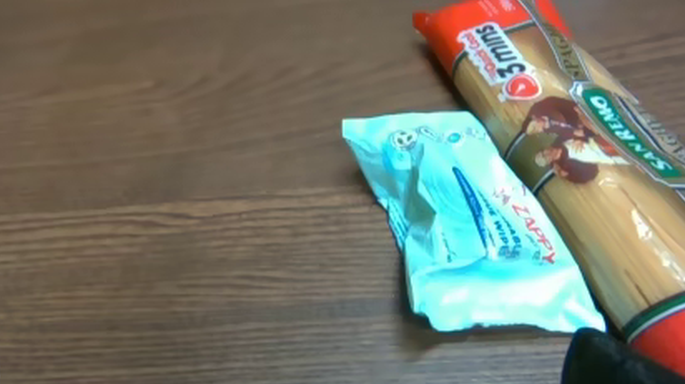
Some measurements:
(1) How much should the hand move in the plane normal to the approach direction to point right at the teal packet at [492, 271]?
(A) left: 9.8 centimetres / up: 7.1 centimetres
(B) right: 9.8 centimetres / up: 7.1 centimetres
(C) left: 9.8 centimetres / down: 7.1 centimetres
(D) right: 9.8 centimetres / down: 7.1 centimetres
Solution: (D)
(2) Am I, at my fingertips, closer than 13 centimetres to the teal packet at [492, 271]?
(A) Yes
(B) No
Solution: (B)
